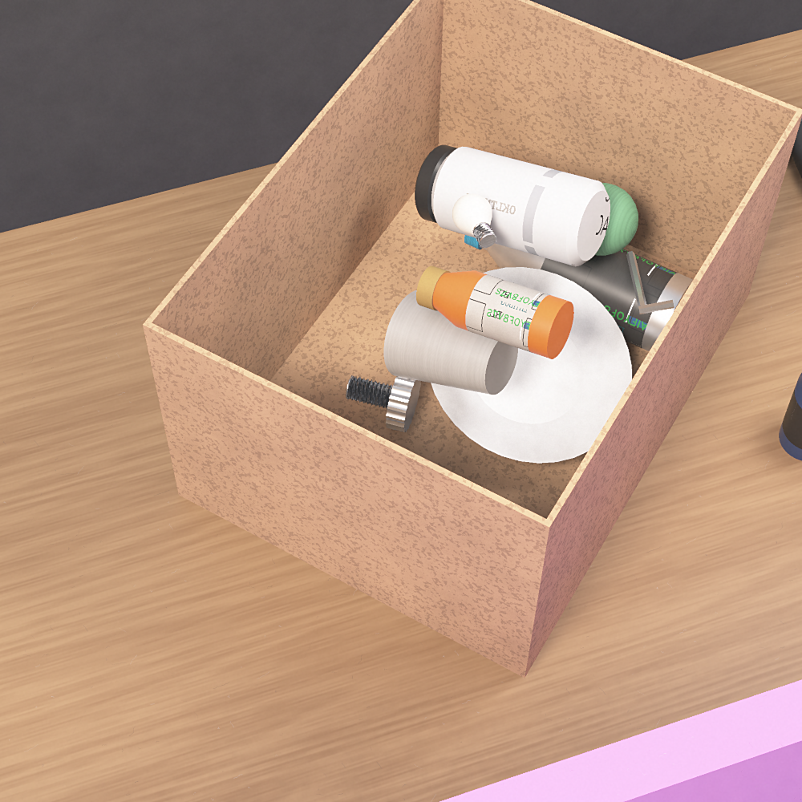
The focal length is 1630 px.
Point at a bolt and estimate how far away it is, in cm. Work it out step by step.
Position in the image: (388, 398)
Endpoints: (346, 390), (415, 407)
Apparent span = √((415 - 346)² + (407 - 390)²) = 71 px
Actual span ≈ 5.6 cm
Distance = focal length × actual span / apparent span = 1630 × 5.6 / 71 = 128.6 cm
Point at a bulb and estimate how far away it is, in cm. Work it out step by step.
Position in the image: (475, 218)
Endpoints: (469, 194), (476, 238)
Apparent span = √((476 - 469)² + (238 - 194)²) = 45 px
Actual span ≈ 3.4 cm
Distance = focal length × actual span / apparent span = 1630 × 3.4 / 45 = 123.2 cm
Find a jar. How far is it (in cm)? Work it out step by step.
Position in the image: (517, 202)
Endpoints: (417, 179), (606, 228)
Apparent span = √((606 - 417)² + (228 - 179)²) = 195 px
Actual span ≈ 15.0 cm
Distance = focal length × actual span / apparent span = 1630 × 15.0 / 195 = 125.4 cm
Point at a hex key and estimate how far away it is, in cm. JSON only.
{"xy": [640, 291], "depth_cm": 126.2}
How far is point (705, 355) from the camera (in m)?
1.28
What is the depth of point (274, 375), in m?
1.31
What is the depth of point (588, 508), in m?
1.09
